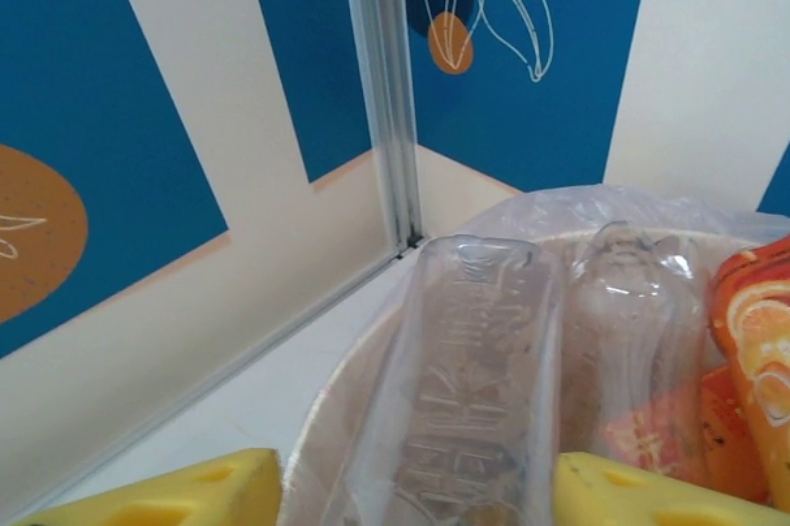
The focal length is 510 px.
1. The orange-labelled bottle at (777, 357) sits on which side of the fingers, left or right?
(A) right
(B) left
(A)
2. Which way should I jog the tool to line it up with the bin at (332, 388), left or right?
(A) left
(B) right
(A)
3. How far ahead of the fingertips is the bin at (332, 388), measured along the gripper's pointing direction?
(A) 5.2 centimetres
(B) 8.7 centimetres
(B)
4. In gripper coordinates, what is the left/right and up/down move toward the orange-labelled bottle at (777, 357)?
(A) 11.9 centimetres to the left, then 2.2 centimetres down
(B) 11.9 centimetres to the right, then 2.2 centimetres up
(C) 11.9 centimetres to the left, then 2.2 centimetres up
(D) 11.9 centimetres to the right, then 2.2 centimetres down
(D)
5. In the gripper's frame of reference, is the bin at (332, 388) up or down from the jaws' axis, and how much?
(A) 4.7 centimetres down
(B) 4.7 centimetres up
(A)
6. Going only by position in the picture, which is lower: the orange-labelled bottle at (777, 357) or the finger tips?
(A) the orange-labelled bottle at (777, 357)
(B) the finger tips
(B)
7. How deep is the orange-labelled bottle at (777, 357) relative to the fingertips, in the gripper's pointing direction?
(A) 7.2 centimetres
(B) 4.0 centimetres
(A)
